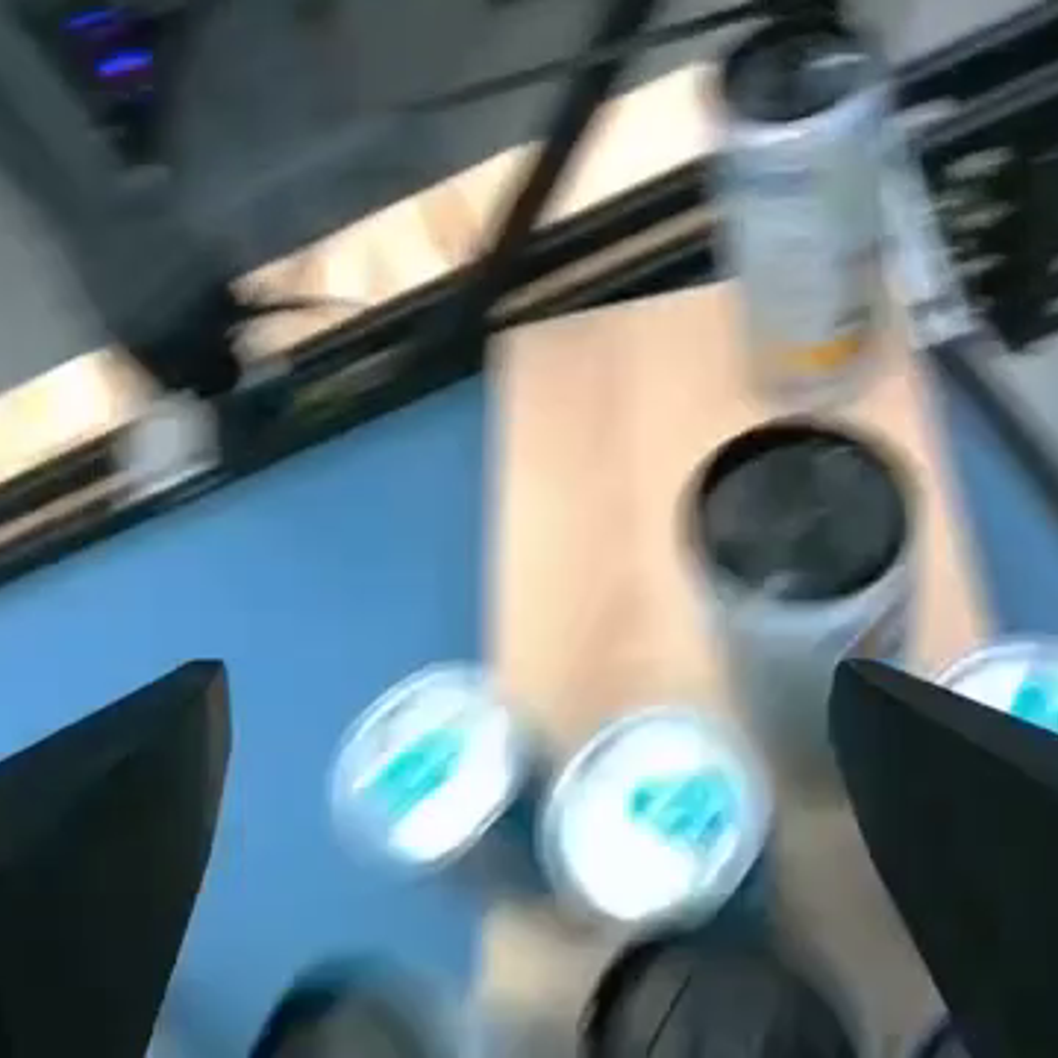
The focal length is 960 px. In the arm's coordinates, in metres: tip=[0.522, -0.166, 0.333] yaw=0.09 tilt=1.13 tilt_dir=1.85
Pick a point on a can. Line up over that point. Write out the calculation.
Can: at (803, 101)
Where the gripper would land: (706, 997)
Error right in the image ≈ 0.091 m
Error up in the image ≈ 0.284 m
Image right, in the arm's axes = (cos(yaw), sin(yaw)) = (cos(0.09), sin(0.09)) = (0.996, 0.090)
Image up, in the arm's axes = (-sin(yaw), cos(yaw)) = (-0.090, 0.996)
Move = error right * image right + error up * image up = 0.091 * (0.996, 0.090) + 0.284 * (-0.090, 0.996) = (0.065, 0.291) m
Goal = tip + move = (0.522, -0.166) + (0.065, 0.291) = (0.587, 0.125) m
Distance to move = sqrt(0.065^2 + 0.291^2) = 0.298 m
Lined up already (within 0.02 m)? 0.298 >= 0.02, so no
